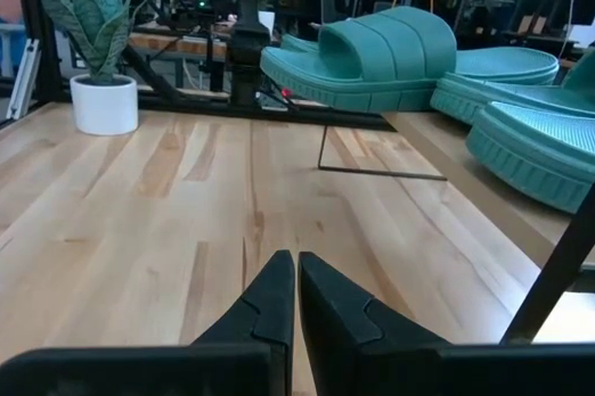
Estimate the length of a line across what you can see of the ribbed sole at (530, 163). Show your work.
True size ≈ 1.9 cm
Edge pixels: (519, 189), (540, 144)
Size in pixels = √((540 - 519)² + (189 - 144)²) = 50 px
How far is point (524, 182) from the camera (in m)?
0.153
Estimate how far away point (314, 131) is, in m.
0.702
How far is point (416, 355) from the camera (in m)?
0.042
